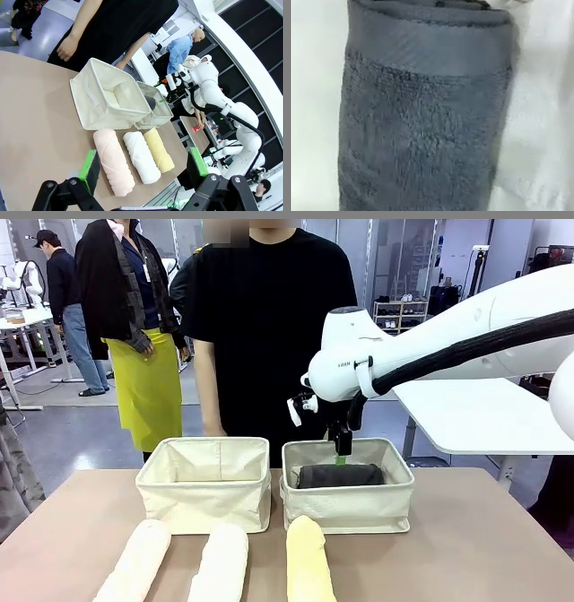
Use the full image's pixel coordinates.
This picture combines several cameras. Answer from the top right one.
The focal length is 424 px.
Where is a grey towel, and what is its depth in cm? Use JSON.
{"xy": [418, 152], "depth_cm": 19.1}
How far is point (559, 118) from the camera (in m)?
0.22
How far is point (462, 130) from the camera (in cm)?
19.1
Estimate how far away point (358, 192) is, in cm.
21.2
